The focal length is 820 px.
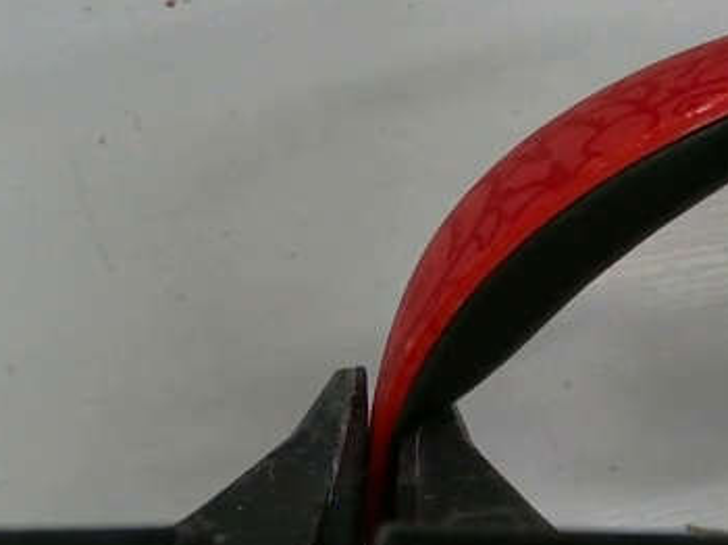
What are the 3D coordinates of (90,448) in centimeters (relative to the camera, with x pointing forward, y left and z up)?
(35.8, 11.8, -7.6)

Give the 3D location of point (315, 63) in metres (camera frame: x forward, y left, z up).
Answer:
(0.359, 0.021, 0.090)

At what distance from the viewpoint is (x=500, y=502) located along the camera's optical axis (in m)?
0.085

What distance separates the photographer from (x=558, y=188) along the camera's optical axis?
10.1cm

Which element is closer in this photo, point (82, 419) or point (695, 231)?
point (695, 231)

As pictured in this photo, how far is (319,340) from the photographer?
347 millimetres

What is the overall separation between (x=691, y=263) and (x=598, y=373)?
59 millimetres

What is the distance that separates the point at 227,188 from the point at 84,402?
0.112 m

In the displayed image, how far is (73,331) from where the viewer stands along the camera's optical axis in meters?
0.365

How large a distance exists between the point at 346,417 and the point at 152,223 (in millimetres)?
267

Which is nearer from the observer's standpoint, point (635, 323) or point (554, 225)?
point (554, 225)

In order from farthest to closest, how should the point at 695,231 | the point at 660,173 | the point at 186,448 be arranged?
1. the point at 186,448
2. the point at 695,231
3. the point at 660,173

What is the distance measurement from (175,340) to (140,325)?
0.017 meters

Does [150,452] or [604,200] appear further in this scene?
[150,452]

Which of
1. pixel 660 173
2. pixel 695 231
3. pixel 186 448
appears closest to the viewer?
pixel 660 173

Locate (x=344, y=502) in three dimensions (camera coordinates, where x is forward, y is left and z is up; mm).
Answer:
(89, 2, -25)

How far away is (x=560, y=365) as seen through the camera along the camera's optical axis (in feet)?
1.083

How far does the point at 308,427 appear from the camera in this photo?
0.113 metres

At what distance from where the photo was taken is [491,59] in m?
0.347

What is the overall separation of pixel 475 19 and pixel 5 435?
0.272 meters

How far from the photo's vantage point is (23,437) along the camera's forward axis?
364 millimetres

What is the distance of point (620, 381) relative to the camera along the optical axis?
1.068ft

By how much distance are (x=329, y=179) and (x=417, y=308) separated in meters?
0.247
